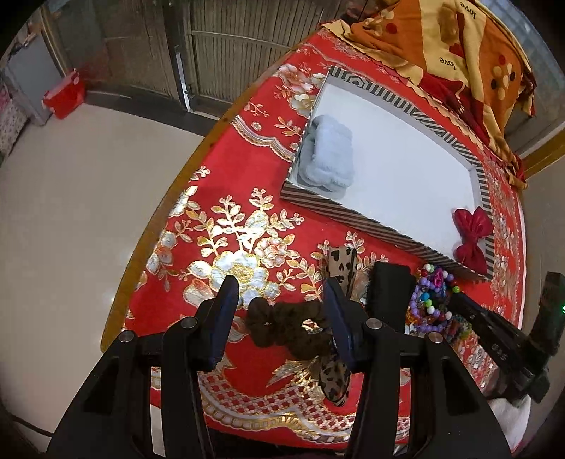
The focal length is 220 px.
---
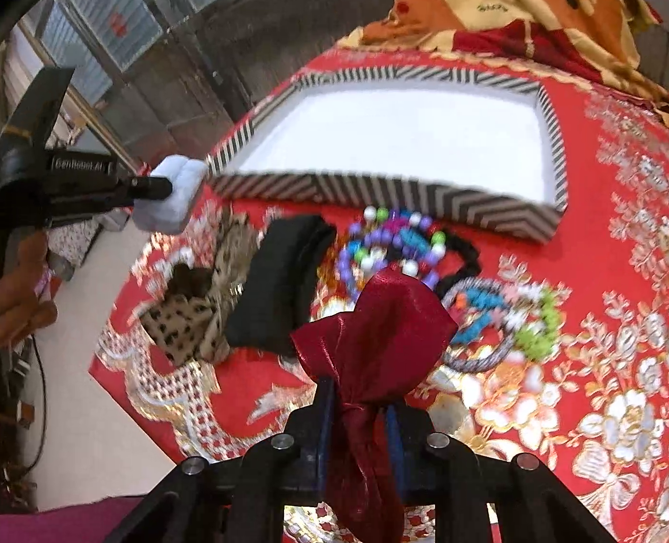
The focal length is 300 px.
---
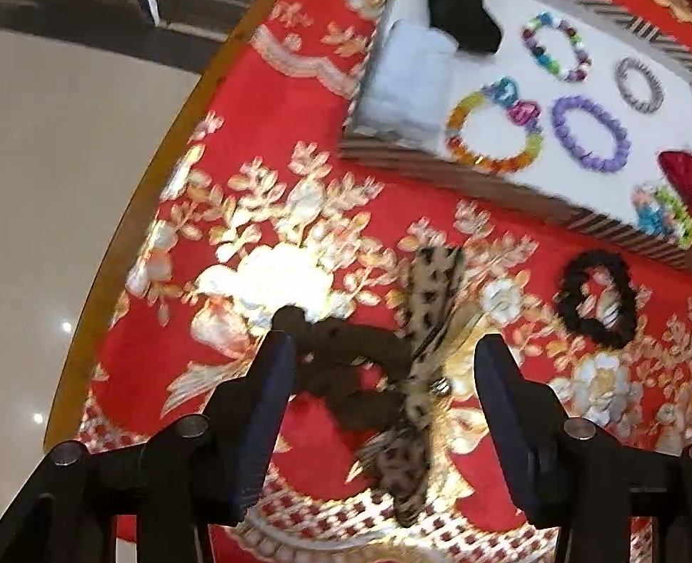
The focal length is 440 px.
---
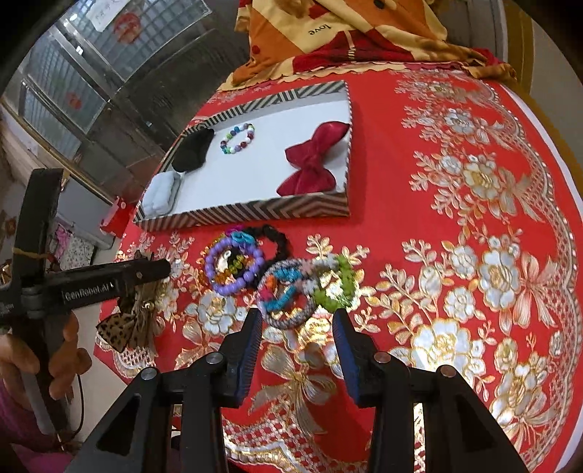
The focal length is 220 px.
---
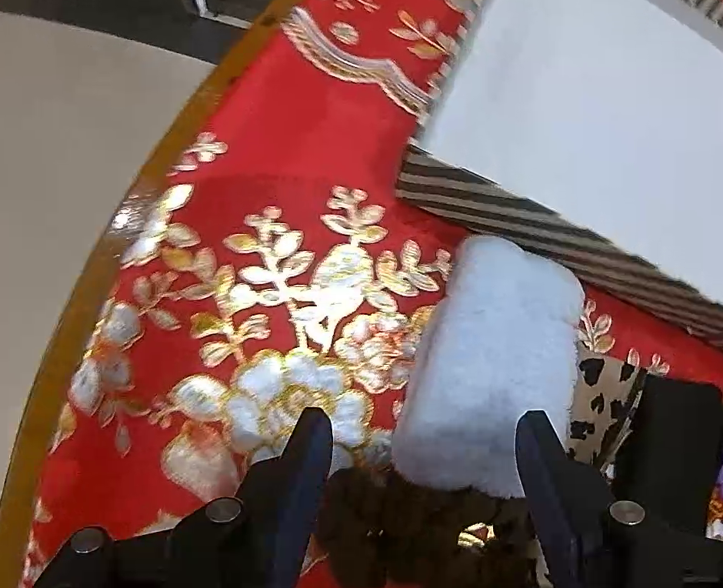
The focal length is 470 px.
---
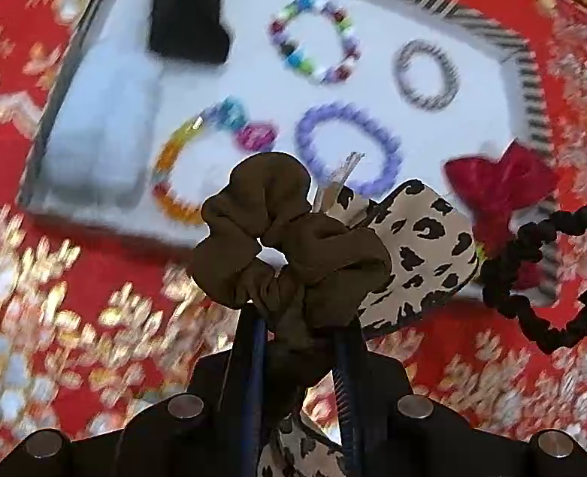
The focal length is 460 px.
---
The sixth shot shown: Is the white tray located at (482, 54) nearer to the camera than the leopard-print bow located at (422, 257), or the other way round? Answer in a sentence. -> Of the leopard-print bow located at (422, 257) and the white tray located at (482, 54), nearest the camera position is the leopard-print bow.
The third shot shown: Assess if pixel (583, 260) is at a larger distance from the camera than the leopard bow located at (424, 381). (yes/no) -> yes
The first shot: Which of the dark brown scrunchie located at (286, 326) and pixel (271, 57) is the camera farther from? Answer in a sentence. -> Of the two, the dark brown scrunchie located at (286, 326) and pixel (271, 57), the farther is pixel (271, 57).
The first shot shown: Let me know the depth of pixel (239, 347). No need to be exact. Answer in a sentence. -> Measured from the camera, pixel (239, 347) is 172 mm away.
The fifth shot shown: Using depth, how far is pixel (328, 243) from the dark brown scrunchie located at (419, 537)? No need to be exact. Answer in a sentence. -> The segment joining pixel (328, 243) and the dark brown scrunchie located at (419, 537) has a length of 109 mm.
